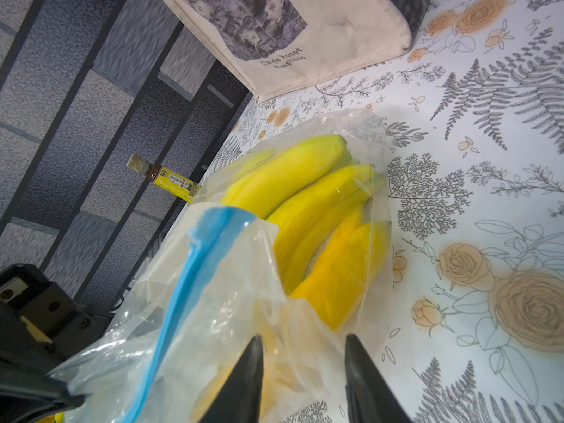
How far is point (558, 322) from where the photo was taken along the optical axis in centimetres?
11.2

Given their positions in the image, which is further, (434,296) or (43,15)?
(43,15)

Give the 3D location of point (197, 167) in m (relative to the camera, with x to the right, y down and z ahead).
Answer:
(-0.227, -0.111, 0.667)

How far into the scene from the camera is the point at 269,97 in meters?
0.504

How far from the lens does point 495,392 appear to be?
12.0 centimetres

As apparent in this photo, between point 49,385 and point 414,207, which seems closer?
point 49,385

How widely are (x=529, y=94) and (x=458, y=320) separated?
16.3 centimetres

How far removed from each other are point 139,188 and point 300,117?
1.541 feet

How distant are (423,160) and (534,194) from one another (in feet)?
0.259

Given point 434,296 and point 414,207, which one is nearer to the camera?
point 434,296

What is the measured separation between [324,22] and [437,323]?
32.8 centimetres

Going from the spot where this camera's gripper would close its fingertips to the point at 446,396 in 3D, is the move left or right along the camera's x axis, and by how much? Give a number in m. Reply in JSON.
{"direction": "right", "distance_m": 0.090}

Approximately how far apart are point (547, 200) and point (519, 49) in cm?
13.0

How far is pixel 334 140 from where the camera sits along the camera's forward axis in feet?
0.663

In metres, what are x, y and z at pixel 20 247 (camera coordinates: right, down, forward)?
(-0.599, 0.078, 0.594)

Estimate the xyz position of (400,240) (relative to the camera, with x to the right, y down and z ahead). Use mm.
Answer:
(99, 23, 190)

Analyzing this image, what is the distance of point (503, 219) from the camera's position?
0.477ft

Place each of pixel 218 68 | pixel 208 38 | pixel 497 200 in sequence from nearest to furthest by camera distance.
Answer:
pixel 497 200, pixel 208 38, pixel 218 68

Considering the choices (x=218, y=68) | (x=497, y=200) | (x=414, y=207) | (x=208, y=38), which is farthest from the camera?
(x=218, y=68)

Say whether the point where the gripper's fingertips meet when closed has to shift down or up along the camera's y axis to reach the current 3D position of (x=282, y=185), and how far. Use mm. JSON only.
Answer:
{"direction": "up", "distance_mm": 71}

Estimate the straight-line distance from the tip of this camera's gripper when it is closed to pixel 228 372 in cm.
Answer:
4.1

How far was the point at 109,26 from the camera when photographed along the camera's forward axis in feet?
1.615

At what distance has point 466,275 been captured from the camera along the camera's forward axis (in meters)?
0.149

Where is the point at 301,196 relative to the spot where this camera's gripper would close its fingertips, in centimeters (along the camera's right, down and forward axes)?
(0.8, -6.2, 9.1)

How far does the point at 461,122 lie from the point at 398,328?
167 mm

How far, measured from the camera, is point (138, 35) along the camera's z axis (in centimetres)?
51.1

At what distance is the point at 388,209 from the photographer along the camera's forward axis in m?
0.208
